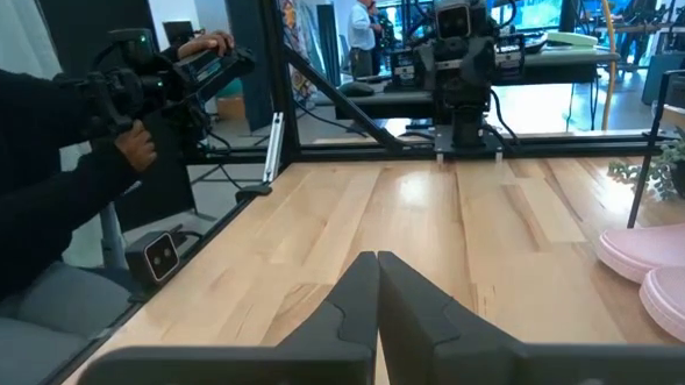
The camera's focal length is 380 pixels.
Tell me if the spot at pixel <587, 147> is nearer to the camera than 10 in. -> nope
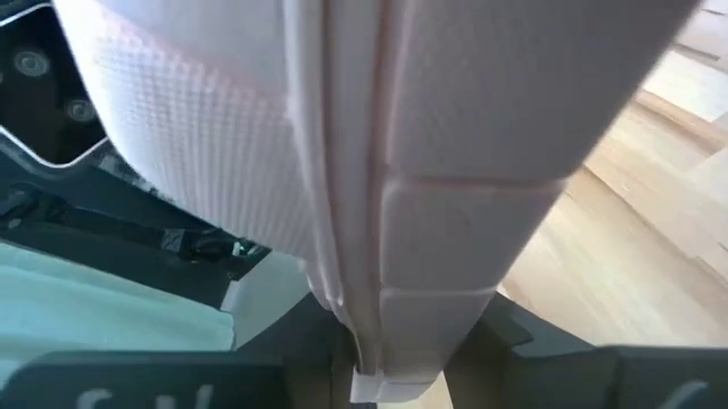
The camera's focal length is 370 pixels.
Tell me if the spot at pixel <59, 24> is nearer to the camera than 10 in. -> yep
